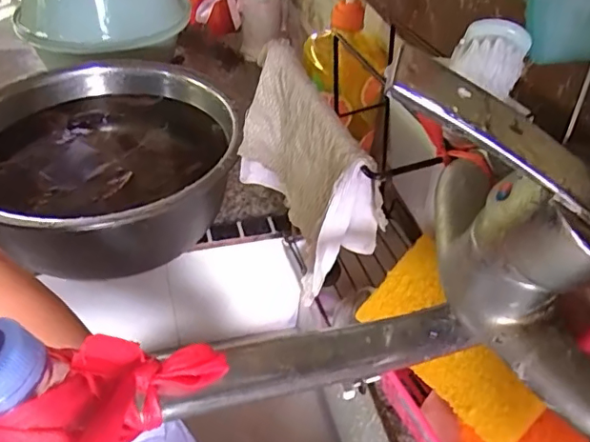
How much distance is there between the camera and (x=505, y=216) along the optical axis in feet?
0.718

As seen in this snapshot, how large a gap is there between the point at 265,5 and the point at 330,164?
703mm

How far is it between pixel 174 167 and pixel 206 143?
0.054 metres

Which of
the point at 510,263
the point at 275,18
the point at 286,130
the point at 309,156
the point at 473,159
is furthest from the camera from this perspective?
the point at 275,18

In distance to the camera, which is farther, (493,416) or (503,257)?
(493,416)

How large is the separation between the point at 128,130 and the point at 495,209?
579 millimetres

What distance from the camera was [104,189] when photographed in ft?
1.986

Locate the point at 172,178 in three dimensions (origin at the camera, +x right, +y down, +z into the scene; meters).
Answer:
(-0.147, -0.051, 0.633)

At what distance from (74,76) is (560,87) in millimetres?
585

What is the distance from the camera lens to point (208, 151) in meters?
0.665

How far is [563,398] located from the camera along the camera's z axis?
8.99 inches

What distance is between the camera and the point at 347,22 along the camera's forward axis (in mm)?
588

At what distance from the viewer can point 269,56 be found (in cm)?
44.2

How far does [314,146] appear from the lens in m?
0.383

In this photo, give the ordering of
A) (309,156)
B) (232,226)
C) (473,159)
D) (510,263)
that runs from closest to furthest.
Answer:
(510,263) → (473,159) → (309,156) → (232,226)

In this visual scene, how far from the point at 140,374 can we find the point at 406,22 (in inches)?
18.72

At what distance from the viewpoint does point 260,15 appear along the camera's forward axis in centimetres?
96.4

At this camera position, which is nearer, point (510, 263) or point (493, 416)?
point (510, 263)

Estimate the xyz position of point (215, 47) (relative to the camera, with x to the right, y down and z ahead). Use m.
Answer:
(-0.153, -0.336, 1.022)

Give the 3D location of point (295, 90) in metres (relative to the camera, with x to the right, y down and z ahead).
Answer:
(0.000, -0.098, 0.402)

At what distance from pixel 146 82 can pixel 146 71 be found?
0.55 inches

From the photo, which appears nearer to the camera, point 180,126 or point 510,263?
point 510,263

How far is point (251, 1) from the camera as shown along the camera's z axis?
0.950 metres
